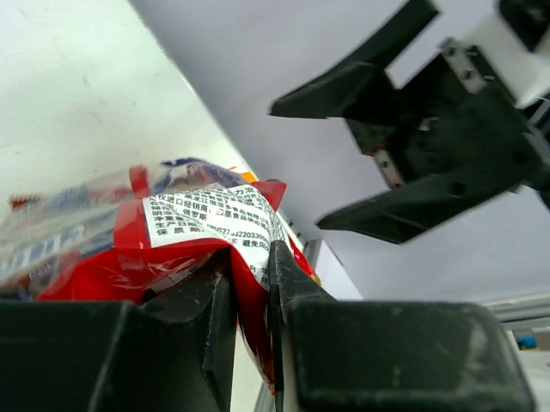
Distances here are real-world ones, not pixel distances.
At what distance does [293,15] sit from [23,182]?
401mm

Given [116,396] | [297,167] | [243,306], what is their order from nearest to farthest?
[116,396] → [243,306] → [297,167]

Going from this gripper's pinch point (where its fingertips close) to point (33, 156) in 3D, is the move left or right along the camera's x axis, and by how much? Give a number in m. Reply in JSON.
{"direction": "left", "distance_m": 0.203}

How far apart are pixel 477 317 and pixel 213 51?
572 mm

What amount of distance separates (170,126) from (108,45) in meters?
0.12

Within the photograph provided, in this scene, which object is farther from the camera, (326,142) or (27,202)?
(326,142)

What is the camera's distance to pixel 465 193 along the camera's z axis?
0.19m

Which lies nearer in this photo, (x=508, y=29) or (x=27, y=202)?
(x=508, y=29)

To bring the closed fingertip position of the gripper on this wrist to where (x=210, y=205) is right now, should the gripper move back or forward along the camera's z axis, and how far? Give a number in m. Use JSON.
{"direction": "back", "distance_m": 0.023}

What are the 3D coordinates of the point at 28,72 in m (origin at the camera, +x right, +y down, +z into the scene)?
(-0.228, -0.130, 0.318)

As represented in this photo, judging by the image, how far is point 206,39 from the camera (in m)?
0.52

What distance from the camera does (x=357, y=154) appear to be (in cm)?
57.3

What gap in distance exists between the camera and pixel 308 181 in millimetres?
628

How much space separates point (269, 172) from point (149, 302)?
56.3cm

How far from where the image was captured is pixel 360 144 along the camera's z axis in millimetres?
272

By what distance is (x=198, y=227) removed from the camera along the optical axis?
0.372ft

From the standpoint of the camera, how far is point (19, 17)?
12.93 inches

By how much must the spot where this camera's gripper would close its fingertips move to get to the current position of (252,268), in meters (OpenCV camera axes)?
(0.000, 0.003, -0.038)

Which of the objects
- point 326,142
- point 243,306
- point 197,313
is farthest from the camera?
point 326,142

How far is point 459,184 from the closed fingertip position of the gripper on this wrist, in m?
0.13

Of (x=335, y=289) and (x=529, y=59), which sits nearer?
(x=529, y=59)

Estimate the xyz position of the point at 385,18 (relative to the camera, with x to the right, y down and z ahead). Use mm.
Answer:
(158, -258, 452)

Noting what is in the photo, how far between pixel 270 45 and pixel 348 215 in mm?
398

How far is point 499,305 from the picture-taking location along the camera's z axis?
0.65 m

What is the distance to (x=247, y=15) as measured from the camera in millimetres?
490

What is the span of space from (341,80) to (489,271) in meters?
0.60

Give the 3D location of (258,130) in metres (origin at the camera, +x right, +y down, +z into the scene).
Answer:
(-0.018, -0.137, 0.591)
